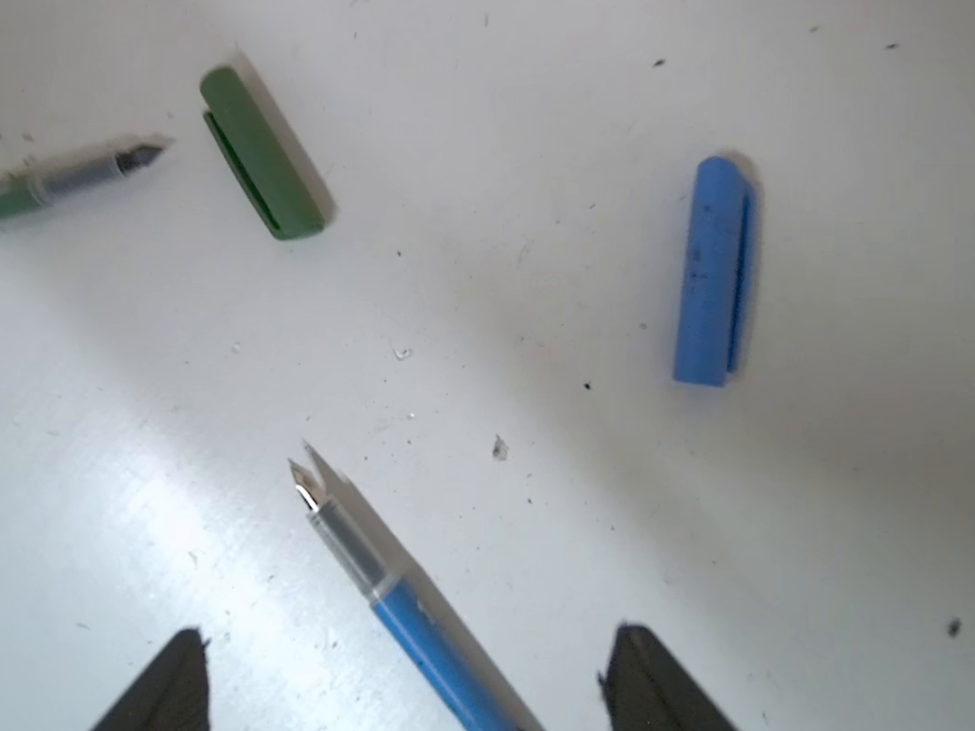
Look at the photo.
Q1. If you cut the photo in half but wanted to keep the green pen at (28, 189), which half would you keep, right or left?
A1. left

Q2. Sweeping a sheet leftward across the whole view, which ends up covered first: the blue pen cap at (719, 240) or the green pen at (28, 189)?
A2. the blue pen cap

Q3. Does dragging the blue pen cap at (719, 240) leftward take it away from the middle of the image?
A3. no

